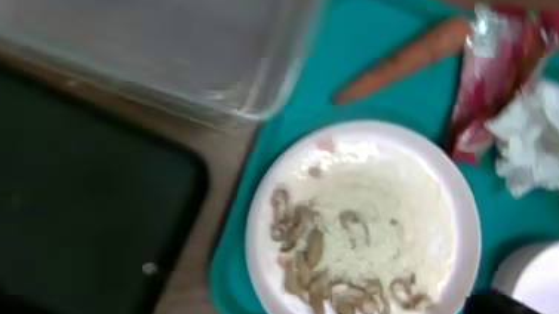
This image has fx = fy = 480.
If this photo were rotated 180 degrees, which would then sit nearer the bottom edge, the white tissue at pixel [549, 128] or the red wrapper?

the red wrapper

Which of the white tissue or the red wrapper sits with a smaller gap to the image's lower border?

the white tissue

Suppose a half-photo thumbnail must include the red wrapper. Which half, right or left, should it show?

right

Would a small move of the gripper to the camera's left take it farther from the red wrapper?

yes

